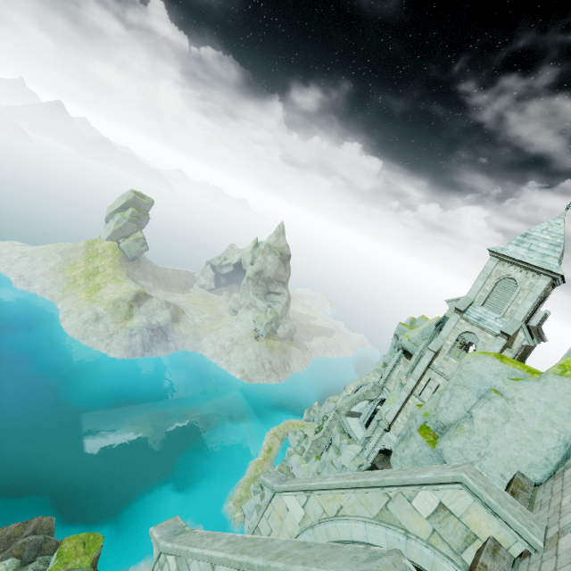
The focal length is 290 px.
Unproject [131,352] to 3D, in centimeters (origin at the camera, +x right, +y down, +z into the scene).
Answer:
(-3046, 1333, 5650)

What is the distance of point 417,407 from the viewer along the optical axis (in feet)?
44.9

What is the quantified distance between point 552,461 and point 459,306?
21.1 m

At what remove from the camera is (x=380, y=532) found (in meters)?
7.75

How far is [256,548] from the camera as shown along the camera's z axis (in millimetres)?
5746

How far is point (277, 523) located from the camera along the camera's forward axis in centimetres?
1052

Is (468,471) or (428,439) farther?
(428,439)

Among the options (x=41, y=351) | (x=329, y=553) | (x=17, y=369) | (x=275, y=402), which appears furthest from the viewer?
(x=275, y=402)

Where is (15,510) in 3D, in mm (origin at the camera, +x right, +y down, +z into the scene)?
(-29526, 24646, 31234)

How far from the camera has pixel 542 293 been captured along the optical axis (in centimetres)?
2450

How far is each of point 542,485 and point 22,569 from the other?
1532 inches

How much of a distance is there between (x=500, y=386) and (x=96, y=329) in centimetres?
6408

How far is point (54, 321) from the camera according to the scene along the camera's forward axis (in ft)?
191

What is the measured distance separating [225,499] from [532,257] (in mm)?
45754

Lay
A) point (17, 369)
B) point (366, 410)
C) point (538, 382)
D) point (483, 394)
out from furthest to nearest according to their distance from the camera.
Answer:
point (17, 369) > point (366, 410) > point (483, 394) > point (538, 382)

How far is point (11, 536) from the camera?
26969 millimetres

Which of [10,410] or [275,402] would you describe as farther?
[275,402]

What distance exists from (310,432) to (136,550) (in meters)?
32.3

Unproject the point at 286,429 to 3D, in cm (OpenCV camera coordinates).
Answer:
(26, 2787, 5522)

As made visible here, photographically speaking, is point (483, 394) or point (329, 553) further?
point (483, 394)

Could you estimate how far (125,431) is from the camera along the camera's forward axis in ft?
160

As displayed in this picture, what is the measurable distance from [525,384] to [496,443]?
2.26 m

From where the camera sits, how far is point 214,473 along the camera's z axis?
141 feet
